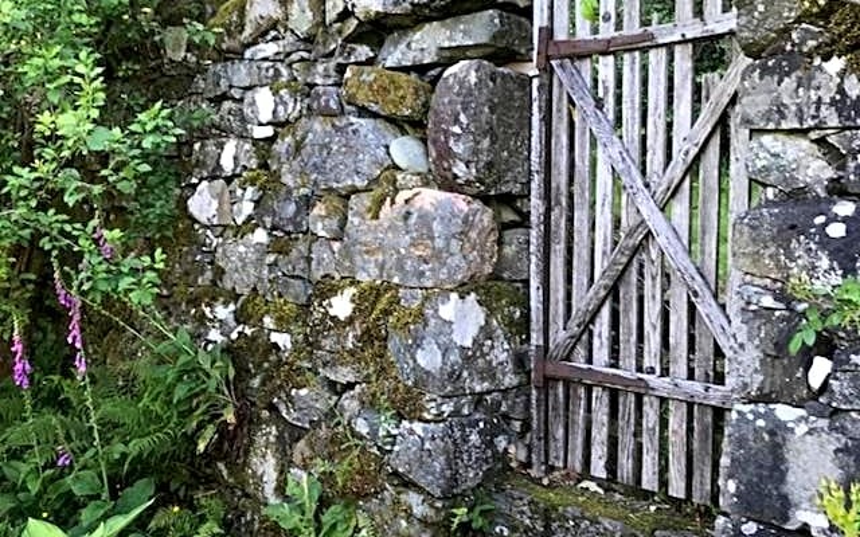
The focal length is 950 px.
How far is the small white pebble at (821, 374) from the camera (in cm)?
207.6
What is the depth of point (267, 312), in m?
4.09
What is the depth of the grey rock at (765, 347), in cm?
216.4
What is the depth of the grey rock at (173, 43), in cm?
459.8
